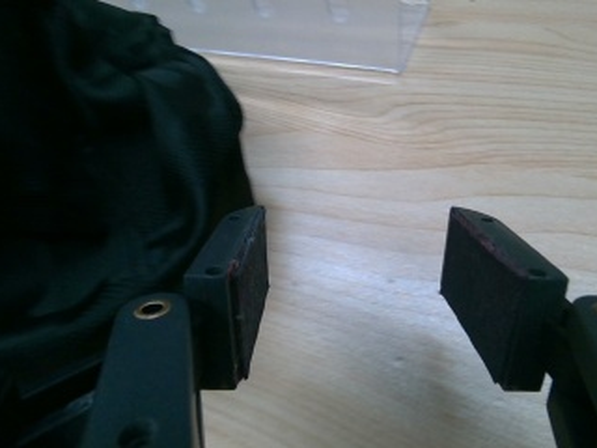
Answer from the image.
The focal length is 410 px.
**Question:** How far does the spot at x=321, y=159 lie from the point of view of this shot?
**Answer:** 0.176 m

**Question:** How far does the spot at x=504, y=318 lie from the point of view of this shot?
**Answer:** 0.075 m

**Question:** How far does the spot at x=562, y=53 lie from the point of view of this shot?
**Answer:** 0.183 m

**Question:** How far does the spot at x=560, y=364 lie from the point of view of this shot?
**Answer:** 0.068 m

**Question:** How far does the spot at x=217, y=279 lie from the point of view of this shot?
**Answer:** 0.070 m

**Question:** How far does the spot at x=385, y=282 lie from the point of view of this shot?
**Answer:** 0.141 m

